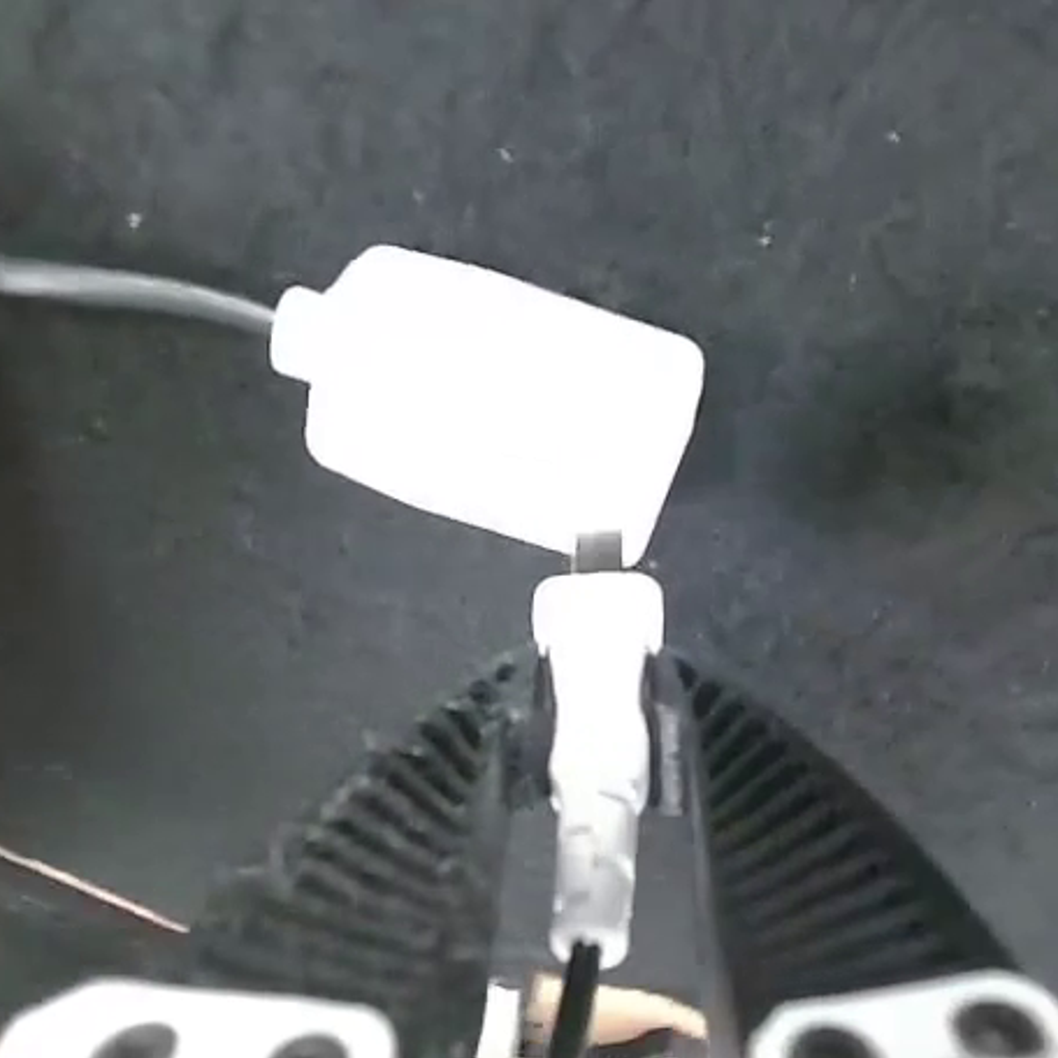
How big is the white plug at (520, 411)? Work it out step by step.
Physical span: about 5.8 cm
Endpoints: (274, 329), (679, 464)
Span in the image = sqrt((679 - 274)^2 + (464 - 329)^2) = 427 px
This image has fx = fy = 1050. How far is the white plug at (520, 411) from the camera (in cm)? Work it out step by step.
Distance from the camera = focal length * physical span / span in the image = 1050 * 5.8 / 427 = 14.3 cm
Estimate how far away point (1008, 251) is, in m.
0.136
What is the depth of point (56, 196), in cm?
14.2
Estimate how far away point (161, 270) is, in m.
0.148
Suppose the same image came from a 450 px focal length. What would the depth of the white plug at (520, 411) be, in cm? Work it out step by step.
Distance from the camera = focal length * physical span / span in the image = 450 * 5.8 / 427 = 6.1 cm
